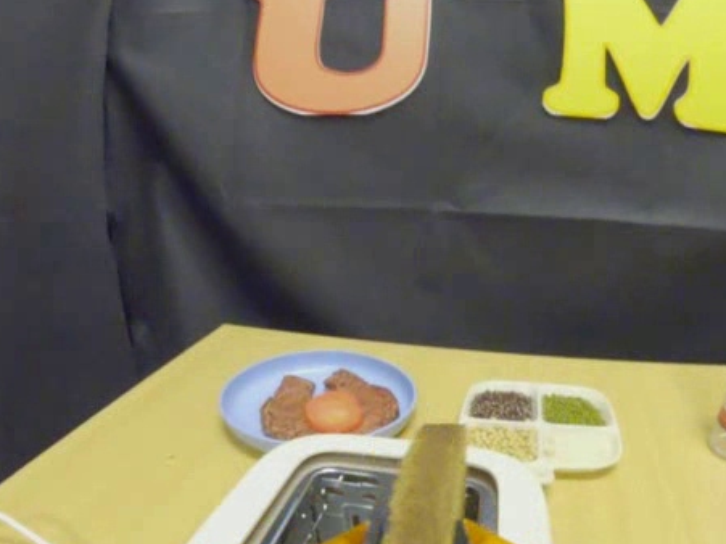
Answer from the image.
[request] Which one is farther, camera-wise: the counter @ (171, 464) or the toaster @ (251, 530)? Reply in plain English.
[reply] Of the two, the counter @ (171, 464) and the toaster @ (251, 530), the farther is the counter.
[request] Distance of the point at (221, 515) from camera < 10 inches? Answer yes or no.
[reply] Yes
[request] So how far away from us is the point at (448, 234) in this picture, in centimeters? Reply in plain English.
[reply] The point at (448, 234) is at a depth of 77.4 centimeters.
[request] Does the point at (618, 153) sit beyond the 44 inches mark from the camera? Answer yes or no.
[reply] No
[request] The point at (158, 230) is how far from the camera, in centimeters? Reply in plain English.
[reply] The range from the camera to the point at (158, 230) is 85.1 centimeters.
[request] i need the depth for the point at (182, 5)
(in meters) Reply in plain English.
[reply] The z-distance from the camera to the point at (182, 5) is 0.746 meters.
